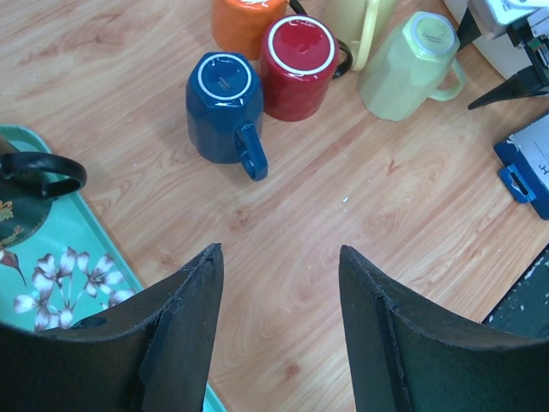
**Question:** Find the depth of the spot at pixel (x=547, y=349).
**Answer:** 0.037 metres

**Question:** Find the depth of the spot at pixel (x=265, y=173).
**Answer:** 0.399 metres

**Question:** Find the depth of the spot at pixel (x=123, y=293).
**Answer:** 0.378 metres

**Question:** Find the depth of the spot at pixel (x=511, y=57).
**Answer:** 0.466 metres

